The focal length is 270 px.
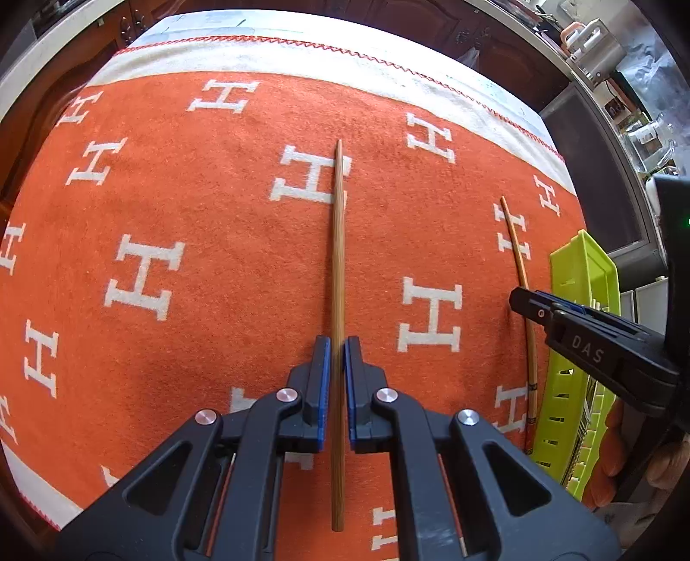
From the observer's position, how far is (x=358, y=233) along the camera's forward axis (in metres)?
0.157

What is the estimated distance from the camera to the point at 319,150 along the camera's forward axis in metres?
0.167

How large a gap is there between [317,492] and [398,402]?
0.099m

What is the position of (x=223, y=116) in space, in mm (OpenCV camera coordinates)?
(-84, -113, 158)

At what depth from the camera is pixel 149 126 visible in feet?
0.467

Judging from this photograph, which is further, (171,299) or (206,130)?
(206,130)

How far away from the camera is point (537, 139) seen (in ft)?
0.892

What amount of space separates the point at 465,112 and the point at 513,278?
0.185m

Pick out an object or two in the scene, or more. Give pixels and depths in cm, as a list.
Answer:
- fuzzy orange blanket [242,241]: 14.0 cm

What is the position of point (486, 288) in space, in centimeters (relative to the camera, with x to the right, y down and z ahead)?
(10.8, 1.2, 17.2)

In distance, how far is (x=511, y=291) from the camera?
0.177 m

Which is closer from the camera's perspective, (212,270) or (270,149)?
(212,270)

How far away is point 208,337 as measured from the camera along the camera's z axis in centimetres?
12.3

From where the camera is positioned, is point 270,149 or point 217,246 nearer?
point 217,246

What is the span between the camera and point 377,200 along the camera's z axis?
0.547ft

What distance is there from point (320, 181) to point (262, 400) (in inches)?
5.12

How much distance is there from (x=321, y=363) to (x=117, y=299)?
0.123 metres

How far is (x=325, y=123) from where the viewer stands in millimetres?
175
